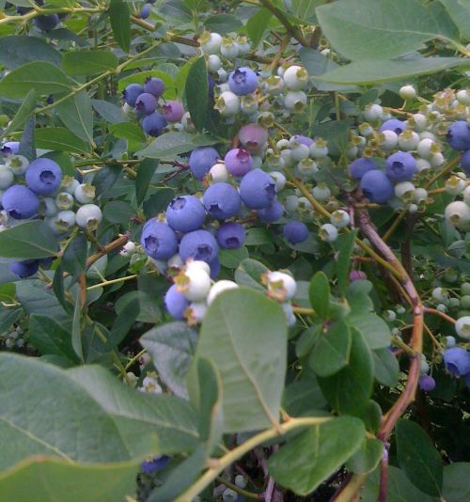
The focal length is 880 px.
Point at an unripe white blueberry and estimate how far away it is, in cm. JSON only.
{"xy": [220, 289], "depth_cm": 30.0}
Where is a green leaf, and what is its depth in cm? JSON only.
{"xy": [390, 69], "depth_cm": 35.0}
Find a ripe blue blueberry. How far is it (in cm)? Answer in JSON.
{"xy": [159, 240], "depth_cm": 34.4}
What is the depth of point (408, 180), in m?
0.417
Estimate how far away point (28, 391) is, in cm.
26.7
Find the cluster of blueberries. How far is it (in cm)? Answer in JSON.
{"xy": [150, 105], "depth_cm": 45.6}
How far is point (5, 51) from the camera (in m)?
0.469
